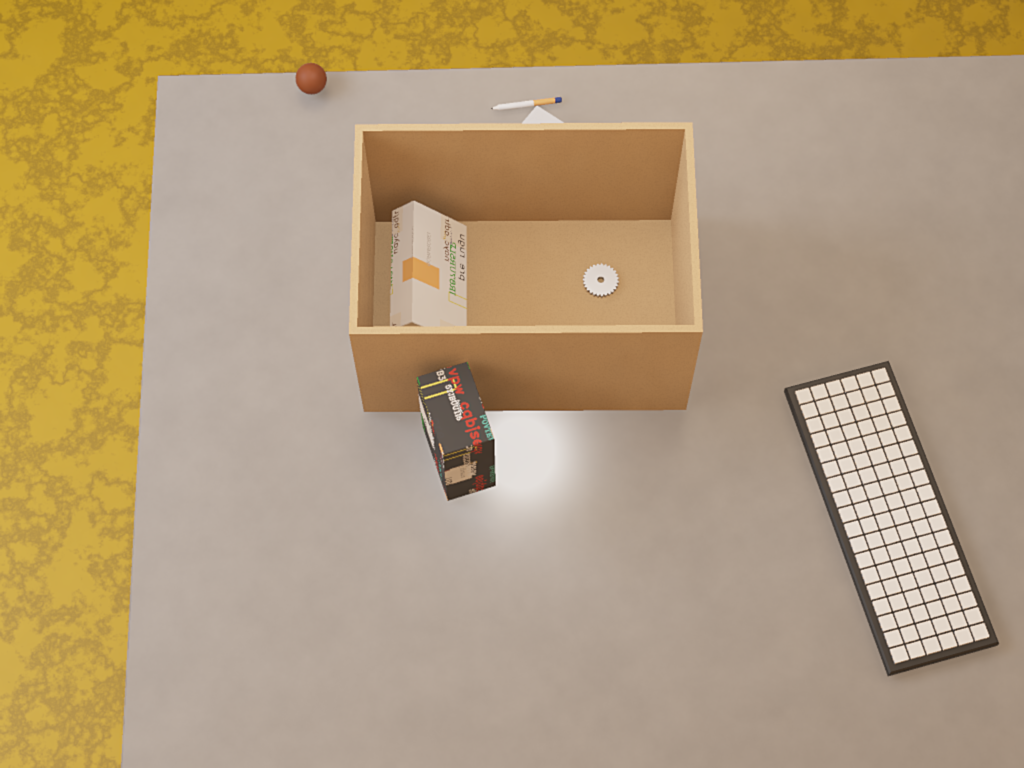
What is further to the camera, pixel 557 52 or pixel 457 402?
pixel 557 52

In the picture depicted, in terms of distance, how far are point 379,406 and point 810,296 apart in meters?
0.538

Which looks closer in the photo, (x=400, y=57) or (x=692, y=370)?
(x=692, y=370)

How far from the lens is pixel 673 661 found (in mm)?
2144

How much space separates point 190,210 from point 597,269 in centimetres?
50.8

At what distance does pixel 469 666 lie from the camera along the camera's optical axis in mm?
2142

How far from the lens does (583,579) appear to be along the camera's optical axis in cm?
218.2

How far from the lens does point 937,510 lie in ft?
7.203

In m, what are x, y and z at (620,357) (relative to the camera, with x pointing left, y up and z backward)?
(-0.120, 0.029, -2.122)

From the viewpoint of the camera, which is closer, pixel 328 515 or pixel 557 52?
pixel 328 515

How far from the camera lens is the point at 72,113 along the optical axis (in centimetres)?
324.9

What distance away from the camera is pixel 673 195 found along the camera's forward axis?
2303mm

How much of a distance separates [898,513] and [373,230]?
706mm

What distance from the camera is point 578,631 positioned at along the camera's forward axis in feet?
7.079

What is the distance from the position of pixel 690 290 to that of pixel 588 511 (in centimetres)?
29.1

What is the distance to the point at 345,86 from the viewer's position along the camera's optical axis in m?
2.440

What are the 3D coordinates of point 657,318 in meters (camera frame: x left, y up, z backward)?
(-0.175, 0.079, -2.307)

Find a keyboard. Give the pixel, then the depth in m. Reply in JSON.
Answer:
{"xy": [890, 519], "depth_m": 2.191}

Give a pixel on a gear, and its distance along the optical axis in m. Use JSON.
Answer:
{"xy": [597, 286], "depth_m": 2.316}
